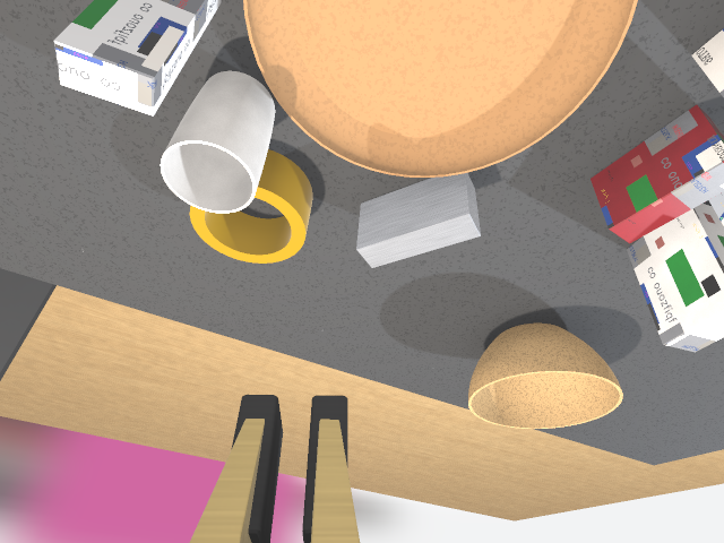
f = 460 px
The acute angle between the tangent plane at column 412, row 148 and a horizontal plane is 33°.
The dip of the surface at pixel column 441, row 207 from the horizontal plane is 90°.
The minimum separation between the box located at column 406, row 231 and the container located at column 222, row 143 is 0.107 meters.
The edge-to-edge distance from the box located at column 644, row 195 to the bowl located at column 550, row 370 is 0.180 meters.
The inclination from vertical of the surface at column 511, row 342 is 30°.
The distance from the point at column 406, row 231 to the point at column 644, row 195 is 0.181 meters.
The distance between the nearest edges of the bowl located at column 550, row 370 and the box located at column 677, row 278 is 0.108 meters.
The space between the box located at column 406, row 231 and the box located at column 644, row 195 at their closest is 0.097 meters.
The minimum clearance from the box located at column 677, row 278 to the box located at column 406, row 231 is 0.180 meters.
